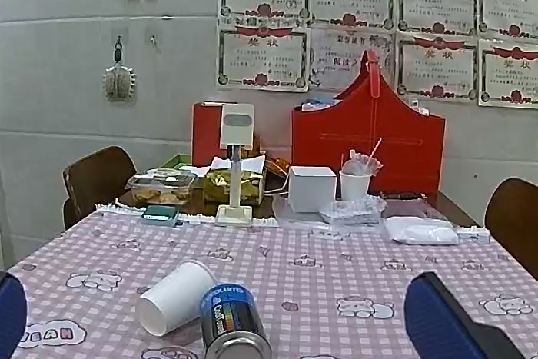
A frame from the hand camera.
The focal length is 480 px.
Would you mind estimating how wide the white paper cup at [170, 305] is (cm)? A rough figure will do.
6 centimeters, roughly.
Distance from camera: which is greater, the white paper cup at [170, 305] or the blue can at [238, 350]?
Looks like the white paper cup.
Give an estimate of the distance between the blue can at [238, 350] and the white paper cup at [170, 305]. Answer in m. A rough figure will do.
My estimate is 0.12 meters.
